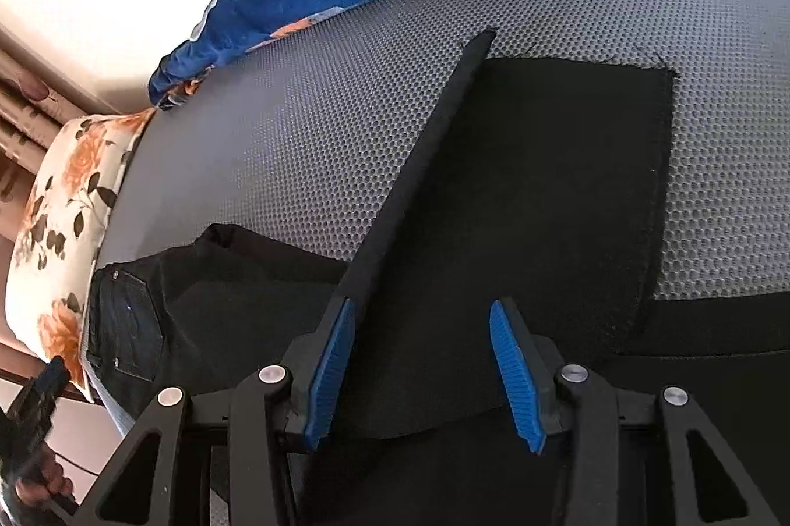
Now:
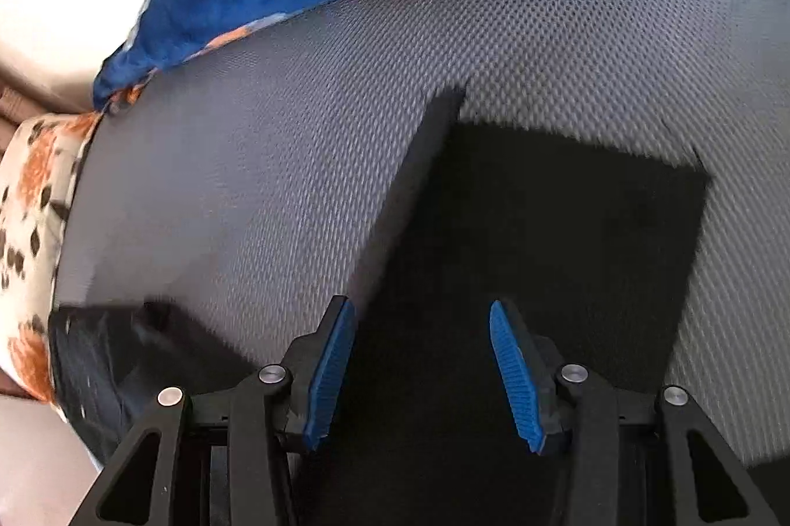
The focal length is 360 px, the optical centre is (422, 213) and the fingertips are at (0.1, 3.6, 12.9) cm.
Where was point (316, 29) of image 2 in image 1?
[368, 20]
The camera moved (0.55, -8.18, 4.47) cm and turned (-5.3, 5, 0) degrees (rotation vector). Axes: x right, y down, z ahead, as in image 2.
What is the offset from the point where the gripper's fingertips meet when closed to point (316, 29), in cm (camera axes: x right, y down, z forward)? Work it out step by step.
In image 1: (368, 20)
Lens distortion: too large to triangulate
Estimated depth ≈ 27.1 cm
Right of the camera ≈ -9.1 cm
Down from the camera ≈ -15.8 cm
Offset = (right, down, depth) - fingertips = (-9.1, -15.8, 27.1) - (0.1, 3.6, 12.9) = (-9.2, -19.4, 14.2) cm
Between the fingers? no
